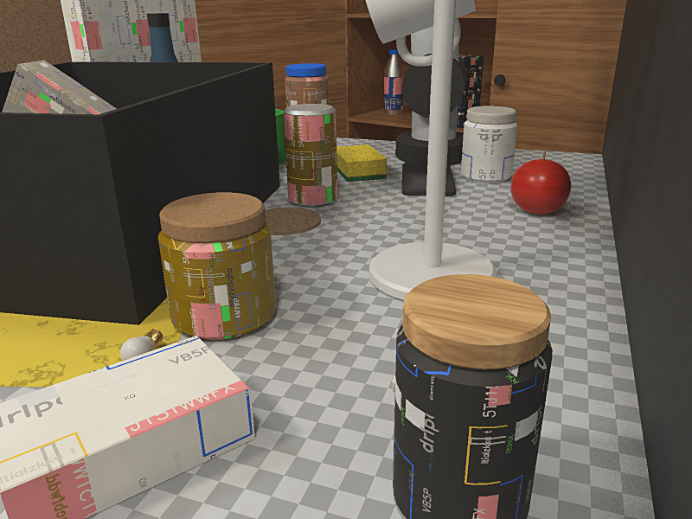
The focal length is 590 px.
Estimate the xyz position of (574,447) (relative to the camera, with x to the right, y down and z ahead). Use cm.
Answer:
(13.5, 11.1, 34.5)

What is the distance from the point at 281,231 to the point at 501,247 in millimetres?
244

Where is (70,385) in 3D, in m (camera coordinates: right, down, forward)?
(-0.162, 0.074, 0.344)

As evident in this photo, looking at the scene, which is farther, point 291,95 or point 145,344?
point 291,95

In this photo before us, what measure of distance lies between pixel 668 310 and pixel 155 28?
0.753m

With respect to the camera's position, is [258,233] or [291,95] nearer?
[258,233]

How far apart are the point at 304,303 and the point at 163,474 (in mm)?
219

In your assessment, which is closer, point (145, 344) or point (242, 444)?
point (242, 444)

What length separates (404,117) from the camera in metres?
1.734

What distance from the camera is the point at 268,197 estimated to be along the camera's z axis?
2.606ft

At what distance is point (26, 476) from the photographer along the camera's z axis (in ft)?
0.911

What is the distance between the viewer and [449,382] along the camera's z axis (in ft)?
0.798

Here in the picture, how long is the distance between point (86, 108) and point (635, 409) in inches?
21.08

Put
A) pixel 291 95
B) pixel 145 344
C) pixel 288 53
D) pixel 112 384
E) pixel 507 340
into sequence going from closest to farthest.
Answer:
pixel 507 340
pixel 112 384
pixel 145 344
pixel 291 95
pixel 288 53

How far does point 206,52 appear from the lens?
56.16 inches

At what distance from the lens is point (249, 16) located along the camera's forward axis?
1463 millimetres

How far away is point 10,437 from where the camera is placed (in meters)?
0.303

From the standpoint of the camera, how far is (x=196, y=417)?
32.3cm

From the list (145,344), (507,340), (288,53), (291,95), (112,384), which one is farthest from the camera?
(288,53)

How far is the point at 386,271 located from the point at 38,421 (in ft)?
1.028

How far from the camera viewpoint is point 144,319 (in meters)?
0.492

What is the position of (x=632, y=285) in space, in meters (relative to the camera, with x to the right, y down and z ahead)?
(0.230, 0.021, 0.470)

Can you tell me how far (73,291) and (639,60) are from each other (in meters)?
0.609
